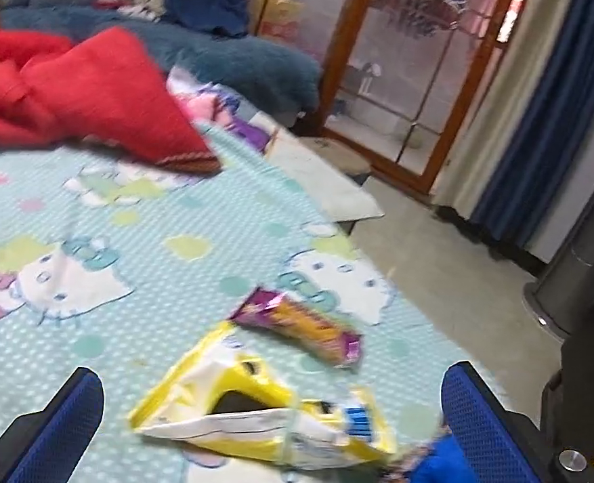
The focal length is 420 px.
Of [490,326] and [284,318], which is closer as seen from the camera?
[284,318]

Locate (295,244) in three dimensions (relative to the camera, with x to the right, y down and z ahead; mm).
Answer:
(-1, 2, 345)

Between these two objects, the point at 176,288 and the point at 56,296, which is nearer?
the point at 56,296

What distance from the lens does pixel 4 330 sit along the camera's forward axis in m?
0.179

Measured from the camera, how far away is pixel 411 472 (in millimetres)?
172

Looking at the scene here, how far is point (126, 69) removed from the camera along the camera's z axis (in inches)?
14.20

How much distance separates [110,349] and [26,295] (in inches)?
2.52

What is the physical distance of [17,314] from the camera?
19.1 cm

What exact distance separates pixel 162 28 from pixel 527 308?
210.6cm

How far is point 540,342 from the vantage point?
1461mm

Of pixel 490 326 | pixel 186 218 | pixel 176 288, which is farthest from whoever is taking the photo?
pixel 490 326

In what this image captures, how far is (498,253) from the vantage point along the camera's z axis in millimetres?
1988

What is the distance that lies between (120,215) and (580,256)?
69.88 inches

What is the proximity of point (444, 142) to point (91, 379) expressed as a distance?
2276 mm

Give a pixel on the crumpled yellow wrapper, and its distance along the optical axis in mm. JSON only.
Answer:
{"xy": [261, 418], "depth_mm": 172}

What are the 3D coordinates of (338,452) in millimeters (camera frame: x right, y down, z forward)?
(19, 90, 162)

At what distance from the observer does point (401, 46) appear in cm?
213.1

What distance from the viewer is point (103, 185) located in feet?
1.077
